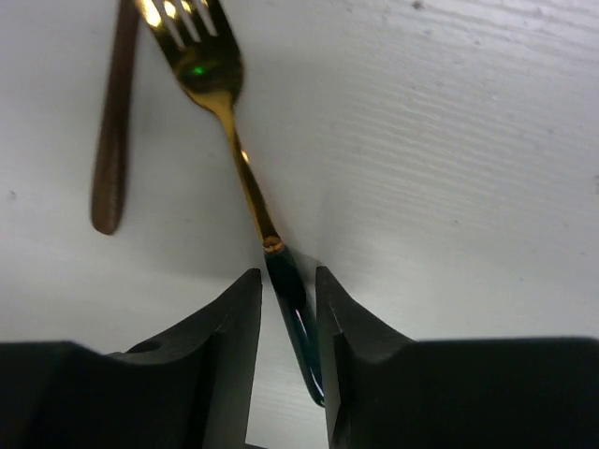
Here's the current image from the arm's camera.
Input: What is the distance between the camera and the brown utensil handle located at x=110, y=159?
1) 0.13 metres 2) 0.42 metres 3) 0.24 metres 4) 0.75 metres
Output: 1
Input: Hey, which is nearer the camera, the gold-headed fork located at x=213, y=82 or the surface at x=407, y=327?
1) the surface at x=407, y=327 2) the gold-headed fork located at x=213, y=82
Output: 2
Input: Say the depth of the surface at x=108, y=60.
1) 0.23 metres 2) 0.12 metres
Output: 2
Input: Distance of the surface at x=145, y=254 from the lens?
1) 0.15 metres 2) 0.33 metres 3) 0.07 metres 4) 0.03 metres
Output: 1
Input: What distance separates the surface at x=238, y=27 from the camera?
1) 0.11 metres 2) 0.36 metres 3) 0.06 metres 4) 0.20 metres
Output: 1
